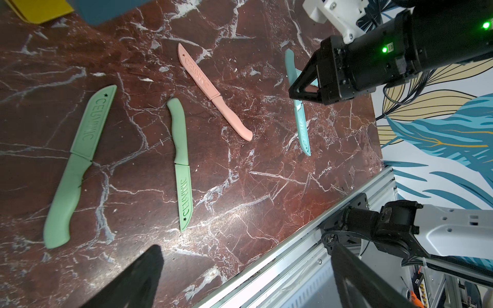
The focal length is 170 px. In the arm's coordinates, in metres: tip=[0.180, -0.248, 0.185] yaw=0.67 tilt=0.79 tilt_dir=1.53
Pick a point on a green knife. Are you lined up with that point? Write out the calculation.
Green knife: pixel (67, 195)
Spot straight below the gripper: (178, 204)
Offset right in the picture ≈ -0.111 m
Offset up in the picture ≈ 0.019 m
Picture right, in the arm's axes = (cos(yaw), sin(yaw)) = (cos(0.67), sin(0.67)) = (0.784, 0.621)
Picture up, in the arm's axes = (-sin(yaw), cos(yaw)) = (-0.621, 0.784)
Move = offset right × picture right + offset up × picture up = -0.111 × (0.784, 0.621) + 0.019 × (-0.621, 0.784) = (-0.099, -0.054) m
Goal = tip + move = (0.180, -0.248) + (-0.099, -0.054) = (0.081, -0.302) m
Distance to move = √((-0.099)² + (-0.054)²) = 0.113 m
Lined up (within 0.02 m)? 0.113 ≥ 0.02, so no
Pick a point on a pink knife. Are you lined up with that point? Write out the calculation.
Pink knife: pixel (201, 79)
Spot straight below the gripper: (178, 204)
Offset right in the picture ≈ 0.026 m
Offset up in the picture ≈ 0.172 m
Picture right, in the arm's axes = (cos(yaw), sin(yaw)) = (cos(0.67), sin(0.67)) = (0.784, 0.621)
Picture up, in the arm's axes = (-sin(yaw), cos(yaw)) = (-0.621, 0.784)
Move = offset right × picture right + offset up × picture up = 0.026 × (0.784, 0.621) + 0.172 × (-0.621, 0.784) = (-0.086, 0.151) m
Goal = tip + move = (0.180, -0.248) + (-0.086, 0.151) = (0.094, -0.097) m
Distance to move = √((-0.086)² + 0.151²) = 0.174 m
Lined up (within 0.02 m)? 0.174 ≥ 0.02, so no
